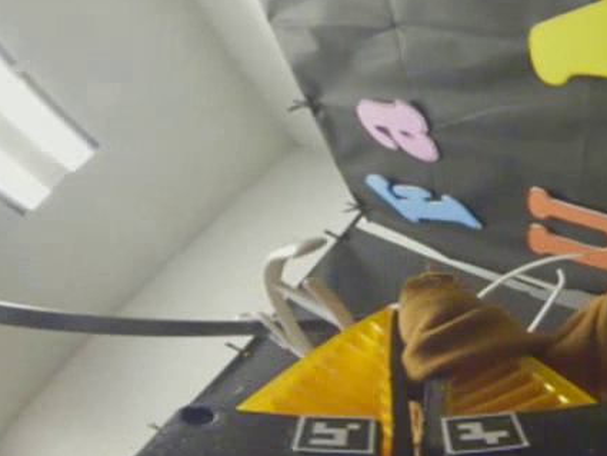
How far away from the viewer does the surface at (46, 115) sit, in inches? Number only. 48.4
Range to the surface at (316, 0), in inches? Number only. 27.7
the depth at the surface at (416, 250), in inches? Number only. 54.7
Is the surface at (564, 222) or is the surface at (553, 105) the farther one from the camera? surface at (564, 222)
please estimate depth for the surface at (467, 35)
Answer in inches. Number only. 21.8
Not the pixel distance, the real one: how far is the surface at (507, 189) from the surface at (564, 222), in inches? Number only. 6.0
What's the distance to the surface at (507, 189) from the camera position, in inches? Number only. 32.9
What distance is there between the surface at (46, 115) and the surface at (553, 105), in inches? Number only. 58.5
